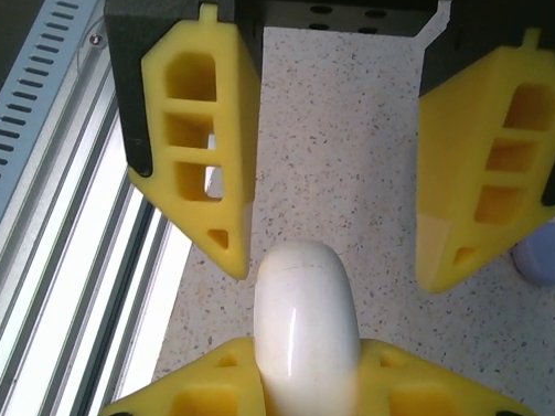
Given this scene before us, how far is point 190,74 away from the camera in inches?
3.73

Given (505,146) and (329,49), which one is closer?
(505,146)

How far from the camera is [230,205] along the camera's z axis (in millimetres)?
101

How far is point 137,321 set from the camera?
29.8 centimetres

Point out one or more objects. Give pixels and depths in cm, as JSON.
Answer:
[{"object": "purple disc-shaped case", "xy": [545, 257], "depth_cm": 30.6}]

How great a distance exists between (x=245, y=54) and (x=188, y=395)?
69 mm

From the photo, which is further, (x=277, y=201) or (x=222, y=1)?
(x=277, y=201)

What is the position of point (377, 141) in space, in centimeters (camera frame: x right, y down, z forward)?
(8.2, -5.4, 34.6)

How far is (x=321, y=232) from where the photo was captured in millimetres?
322

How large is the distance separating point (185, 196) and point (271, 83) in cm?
27.3

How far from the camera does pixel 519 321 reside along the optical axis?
1.021ft

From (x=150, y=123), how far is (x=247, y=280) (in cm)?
22.7

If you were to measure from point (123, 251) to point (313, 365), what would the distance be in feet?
0.868

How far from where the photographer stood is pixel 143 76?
0.089 m

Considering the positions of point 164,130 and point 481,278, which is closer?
point 164,130

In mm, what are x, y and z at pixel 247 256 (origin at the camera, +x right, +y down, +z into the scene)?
(-7, 12, 110)

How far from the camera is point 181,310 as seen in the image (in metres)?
0.301

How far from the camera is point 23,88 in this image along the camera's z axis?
1.114ft
